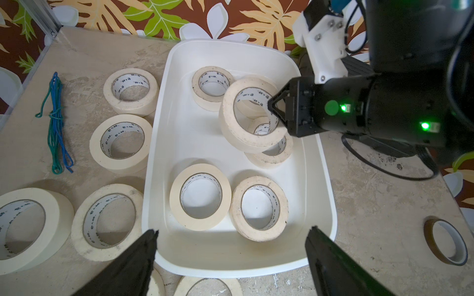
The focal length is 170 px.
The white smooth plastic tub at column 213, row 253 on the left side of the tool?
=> yes
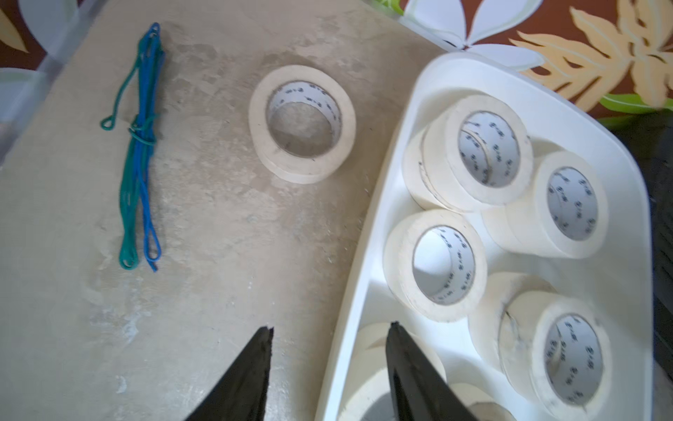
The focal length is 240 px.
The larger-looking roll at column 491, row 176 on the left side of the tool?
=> no
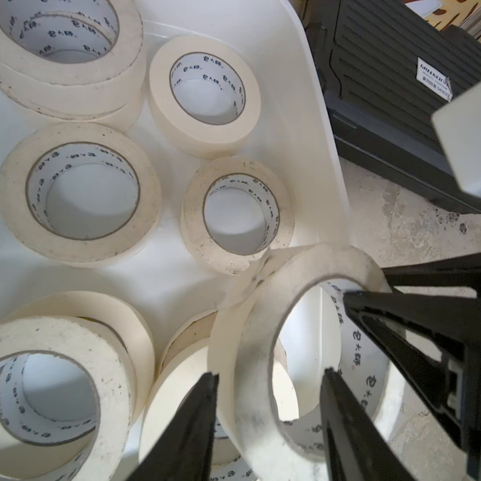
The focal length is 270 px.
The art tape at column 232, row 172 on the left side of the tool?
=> yes
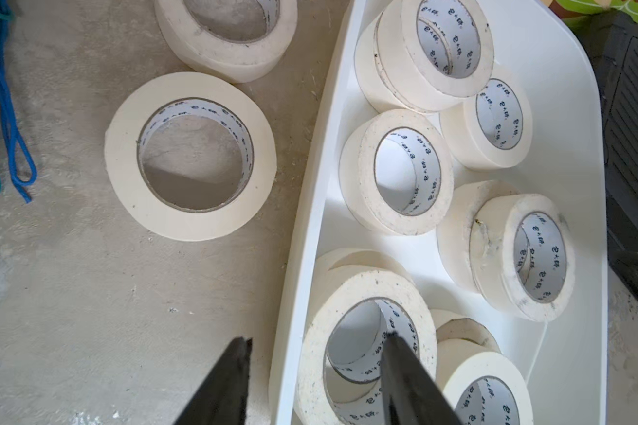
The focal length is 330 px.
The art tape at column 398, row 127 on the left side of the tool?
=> no
